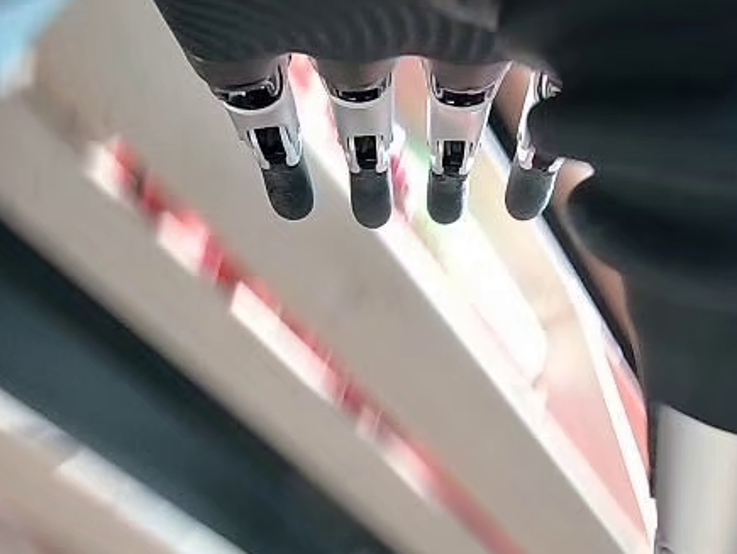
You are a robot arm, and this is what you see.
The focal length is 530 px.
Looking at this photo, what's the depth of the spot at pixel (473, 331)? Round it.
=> 26 centimeters
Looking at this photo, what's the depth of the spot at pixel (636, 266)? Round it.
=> 6 centimeters
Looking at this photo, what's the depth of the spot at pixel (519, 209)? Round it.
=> 17 centimeters
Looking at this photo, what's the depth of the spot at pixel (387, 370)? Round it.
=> 27 centimeters
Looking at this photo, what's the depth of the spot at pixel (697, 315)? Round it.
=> 6 centimeters
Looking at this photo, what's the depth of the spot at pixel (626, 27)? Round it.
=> 5 centimeters
